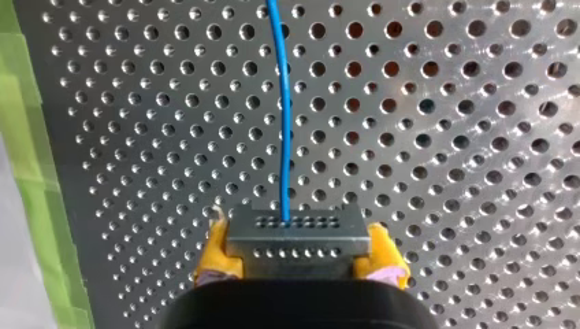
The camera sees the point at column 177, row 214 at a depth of 300 mm.
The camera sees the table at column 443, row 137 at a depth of 233 mm.
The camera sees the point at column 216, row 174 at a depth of 281 mm.
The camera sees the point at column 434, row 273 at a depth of 272 mm.
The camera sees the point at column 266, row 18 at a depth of 227 mm.
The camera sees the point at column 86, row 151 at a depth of 295 mm.
